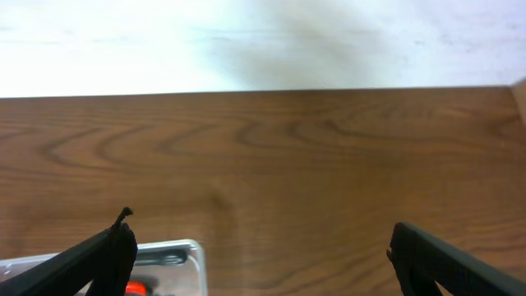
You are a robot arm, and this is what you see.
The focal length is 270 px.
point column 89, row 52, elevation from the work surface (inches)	5.3
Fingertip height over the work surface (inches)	13.9
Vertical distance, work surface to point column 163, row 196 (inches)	0.0
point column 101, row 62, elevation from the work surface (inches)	4.3
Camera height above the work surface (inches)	17.8
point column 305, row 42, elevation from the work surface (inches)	5.7
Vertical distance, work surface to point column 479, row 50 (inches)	4.7
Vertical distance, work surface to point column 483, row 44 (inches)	5.3
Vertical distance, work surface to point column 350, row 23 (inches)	7.1
